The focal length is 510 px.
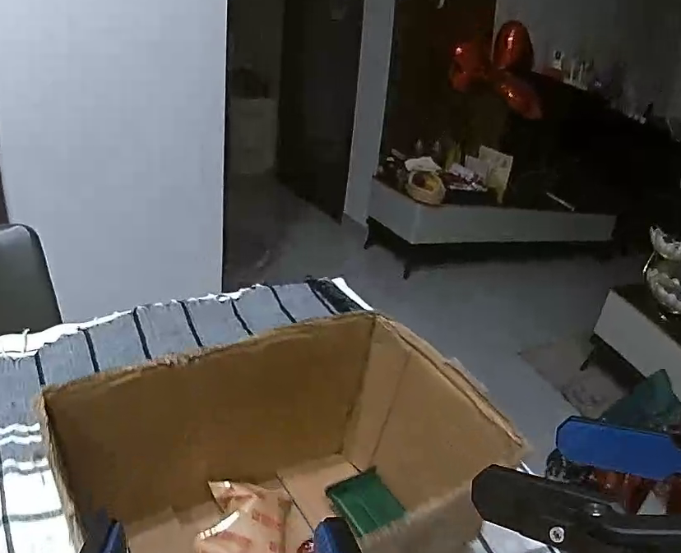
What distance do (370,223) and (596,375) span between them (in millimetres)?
1377

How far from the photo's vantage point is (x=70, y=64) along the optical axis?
1034mm

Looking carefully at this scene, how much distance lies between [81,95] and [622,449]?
4.195 ft

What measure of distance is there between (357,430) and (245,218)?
2.61m

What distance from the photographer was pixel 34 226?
1.16m

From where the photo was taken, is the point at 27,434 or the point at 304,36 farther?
the point at 304,36

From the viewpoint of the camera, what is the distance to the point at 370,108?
2616 mm

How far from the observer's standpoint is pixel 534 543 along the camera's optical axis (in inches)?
14.67

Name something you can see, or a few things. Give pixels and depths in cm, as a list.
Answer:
- pale snack bag [246,538]: 29.4 cm
- open cardboard box [192,419]: 29.6 cm
- green cracker packet [361,497]: 35.7 cm

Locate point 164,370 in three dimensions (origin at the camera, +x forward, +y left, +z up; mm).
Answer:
(267, 98, -51)

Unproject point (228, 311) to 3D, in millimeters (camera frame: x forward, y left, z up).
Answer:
(612, 138, -42)

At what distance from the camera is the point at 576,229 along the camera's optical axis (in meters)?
3.11

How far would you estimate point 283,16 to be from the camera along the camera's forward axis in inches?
125.52

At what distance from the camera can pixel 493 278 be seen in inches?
107.48

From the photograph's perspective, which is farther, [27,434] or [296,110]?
[296,110]

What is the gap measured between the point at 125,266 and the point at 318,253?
52.50 inches

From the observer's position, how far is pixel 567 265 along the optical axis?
3.21 meters

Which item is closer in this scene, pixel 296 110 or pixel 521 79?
pixel 521 79
